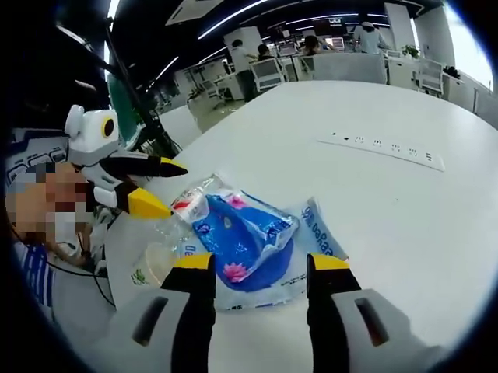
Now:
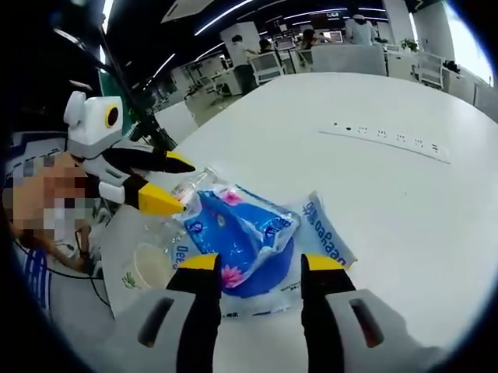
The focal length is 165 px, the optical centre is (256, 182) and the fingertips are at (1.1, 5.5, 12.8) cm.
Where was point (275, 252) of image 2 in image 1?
[277, 249]
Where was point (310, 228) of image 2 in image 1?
[307, 230]
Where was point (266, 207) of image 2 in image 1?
[268, 210]
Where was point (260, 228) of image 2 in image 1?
[263, 229]
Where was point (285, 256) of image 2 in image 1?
[286, 254]
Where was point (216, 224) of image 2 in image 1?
[223, 226]
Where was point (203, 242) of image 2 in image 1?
[210, 242]
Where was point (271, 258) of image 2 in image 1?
[273, 255]
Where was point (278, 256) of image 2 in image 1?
[279, 253]
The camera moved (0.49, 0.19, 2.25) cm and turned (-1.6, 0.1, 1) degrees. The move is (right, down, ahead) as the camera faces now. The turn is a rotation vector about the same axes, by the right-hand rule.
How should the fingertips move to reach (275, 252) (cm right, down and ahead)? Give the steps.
Same point in image 1: (277, 249)
Lens distortion: small
With the camera's turn undone = (277, 249) rotated by (1.6, -0.1, -1) degrees = (278, 243)
Parallax in y = 243 - 252 = -9 px, too small to triangulate
Depth: about 13.5 cm
Right of the camera: about 1.6 cm
Down from the camera: about 6.2 cm
From the fingertips = (right, down, depth) - fingertips = (1.6, 6.2, 13.5) - (1.1, 5.5, 12.8) = (0.5, 0.7, 0.7) cm
Would the fingertips close on that exact spot? maybe
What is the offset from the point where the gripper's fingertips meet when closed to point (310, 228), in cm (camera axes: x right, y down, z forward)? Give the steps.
Same point in image 1: (307, 230)
Lens distortion: small
With the camera's turn undone = (307, 230) rotated by (1.6, -0.1, -1) degrees = (307, 224)
Parallax in y = 224 - 228 = -4 px, too small to triangulate
Depth: about 16.7 cm
Right of the camera: about 5.8 cm
Down from the camera: about 5.1 cm
From the fingertips = (right, down, depth) - fingertips = (5.8, 5.1, 16.7) - (1.1, 5.5, 12.8) = (4.7, -0.4, 3.9) cm
Would the fingertips close on that exact spot? no
